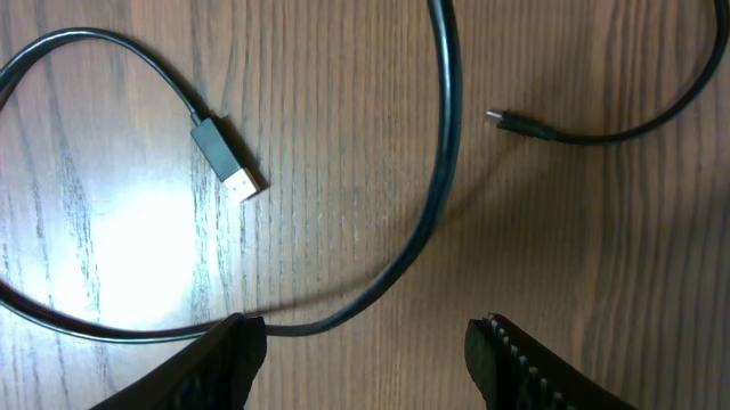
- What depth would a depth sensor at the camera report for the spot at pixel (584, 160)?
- 0.184 metres
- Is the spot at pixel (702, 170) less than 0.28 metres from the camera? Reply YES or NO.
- YES
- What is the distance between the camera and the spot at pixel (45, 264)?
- 0.178 metres
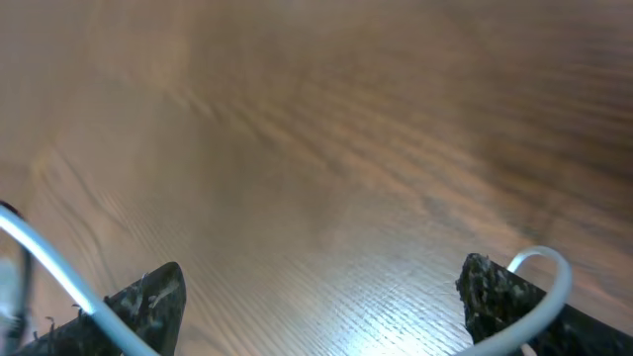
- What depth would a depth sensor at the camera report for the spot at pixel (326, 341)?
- 0.228 metres
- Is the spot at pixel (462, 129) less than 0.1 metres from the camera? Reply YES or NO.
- NO
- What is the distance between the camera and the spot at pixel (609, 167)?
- 0.159 metres
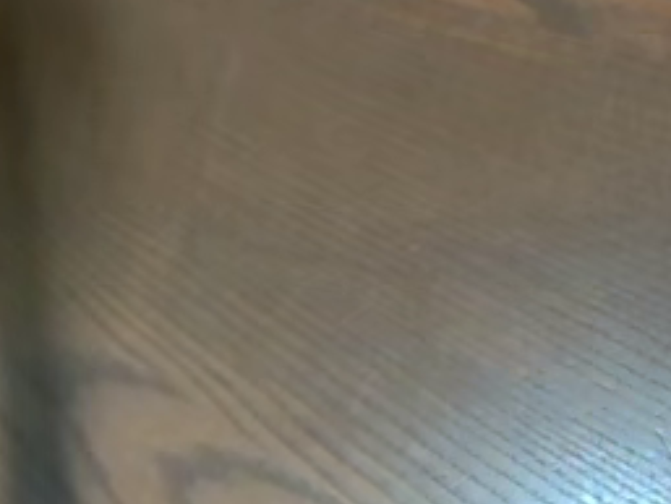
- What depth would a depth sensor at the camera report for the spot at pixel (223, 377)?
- 0.348 metres
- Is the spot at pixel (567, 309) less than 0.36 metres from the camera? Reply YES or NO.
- YES
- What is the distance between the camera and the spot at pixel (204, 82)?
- 0.365 metres
